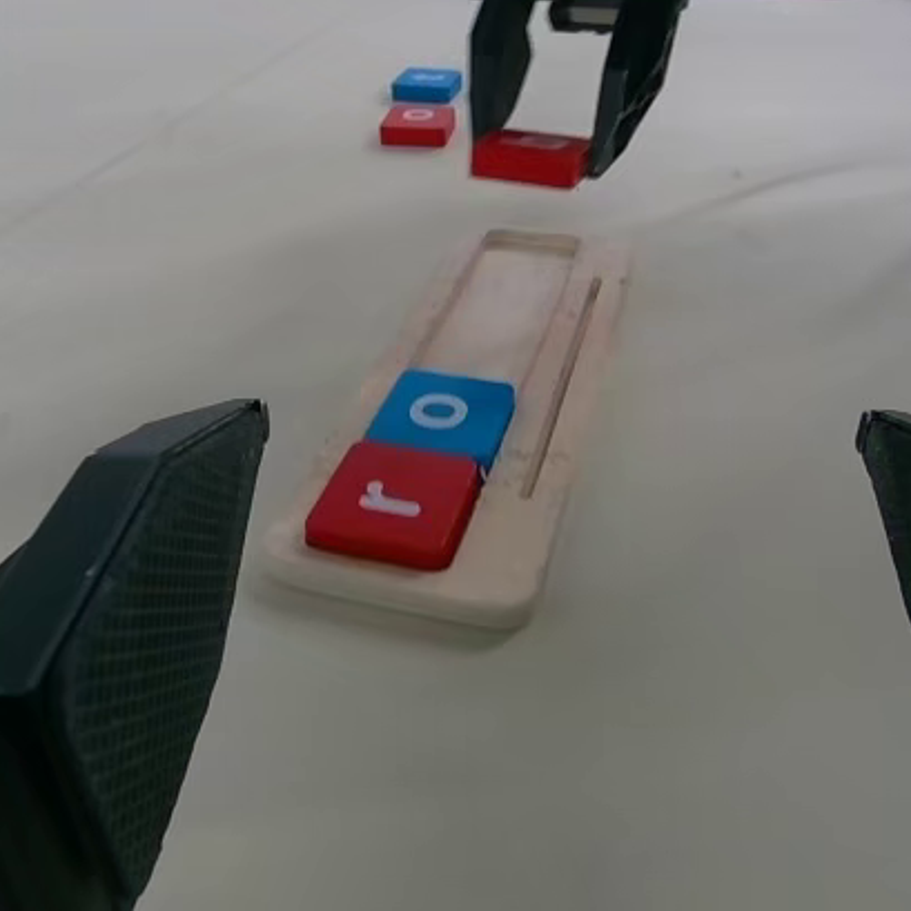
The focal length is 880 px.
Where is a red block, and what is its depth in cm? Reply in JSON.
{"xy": [397, 504], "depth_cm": 17.8}
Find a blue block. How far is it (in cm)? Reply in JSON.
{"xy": [437, 410], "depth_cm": 20.3}
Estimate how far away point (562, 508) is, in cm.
19.0
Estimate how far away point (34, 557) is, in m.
0.06
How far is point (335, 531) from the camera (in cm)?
17.2
